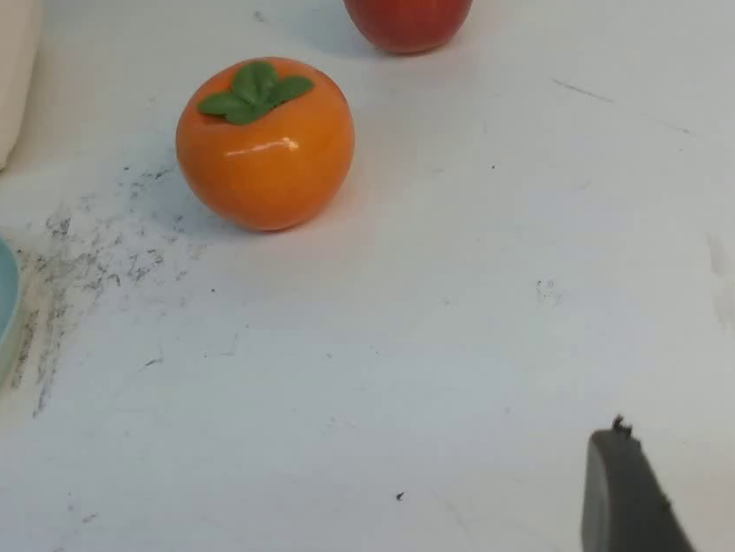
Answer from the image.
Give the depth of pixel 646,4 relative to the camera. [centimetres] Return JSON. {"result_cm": 48.4}
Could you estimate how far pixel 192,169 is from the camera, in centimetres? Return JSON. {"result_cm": 35.8}
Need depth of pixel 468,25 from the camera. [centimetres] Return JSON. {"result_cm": 50.8}
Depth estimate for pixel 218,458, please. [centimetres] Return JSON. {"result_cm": 29.0}
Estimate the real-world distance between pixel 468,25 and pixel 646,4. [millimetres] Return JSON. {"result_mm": 108}
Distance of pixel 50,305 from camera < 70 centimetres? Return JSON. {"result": true}
